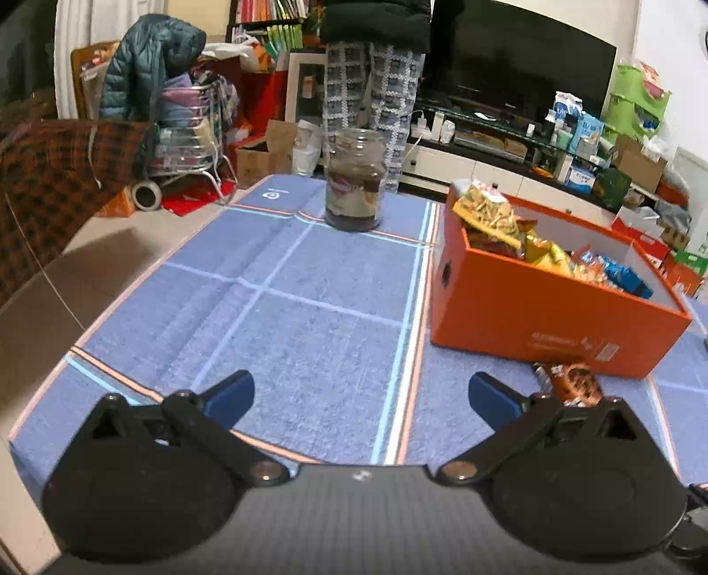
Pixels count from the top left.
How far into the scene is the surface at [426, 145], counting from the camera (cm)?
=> 142.0
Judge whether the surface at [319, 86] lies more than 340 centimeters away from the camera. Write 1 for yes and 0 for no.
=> 0
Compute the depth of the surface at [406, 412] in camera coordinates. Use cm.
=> 23.9
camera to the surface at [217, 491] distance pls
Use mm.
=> 50
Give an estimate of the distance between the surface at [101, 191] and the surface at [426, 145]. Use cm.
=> 140.3
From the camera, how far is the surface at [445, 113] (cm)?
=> 139.2
